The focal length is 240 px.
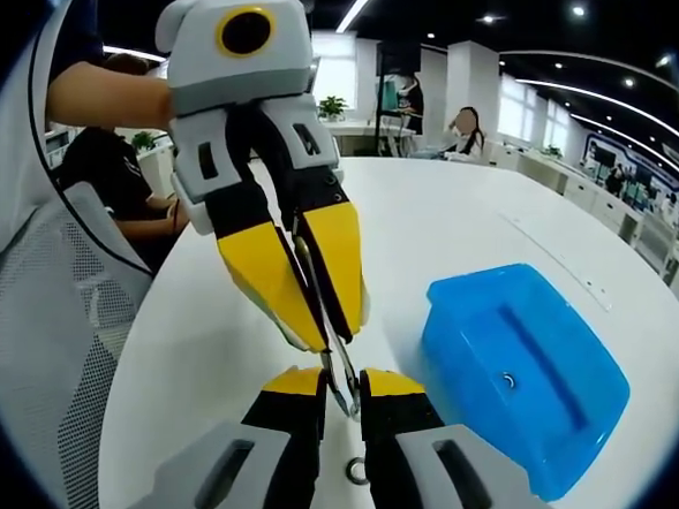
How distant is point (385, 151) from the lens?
216.8 cm

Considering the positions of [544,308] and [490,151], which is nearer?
[544,308]

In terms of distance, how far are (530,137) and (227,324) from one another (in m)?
6.418

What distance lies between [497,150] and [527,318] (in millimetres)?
3404

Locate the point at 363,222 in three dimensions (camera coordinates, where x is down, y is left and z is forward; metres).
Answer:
(-0.046, -0.035, 0.351)

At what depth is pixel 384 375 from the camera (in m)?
0.093

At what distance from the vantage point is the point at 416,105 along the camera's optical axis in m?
1.695

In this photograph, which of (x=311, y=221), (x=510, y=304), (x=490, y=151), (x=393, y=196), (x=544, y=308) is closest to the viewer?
(x=311, y=221)

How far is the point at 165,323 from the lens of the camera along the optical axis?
18.1 cm

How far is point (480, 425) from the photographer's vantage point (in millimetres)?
101

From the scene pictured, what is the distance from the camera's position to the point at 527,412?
10.8 cm

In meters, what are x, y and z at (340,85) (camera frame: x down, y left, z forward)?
(-2.934, 0.002, 3.496)

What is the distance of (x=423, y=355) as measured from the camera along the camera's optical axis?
168mm

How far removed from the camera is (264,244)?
78 mm

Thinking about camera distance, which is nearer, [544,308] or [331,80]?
[544,308]

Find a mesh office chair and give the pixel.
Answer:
(44, 358)

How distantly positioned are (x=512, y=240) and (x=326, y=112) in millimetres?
3049
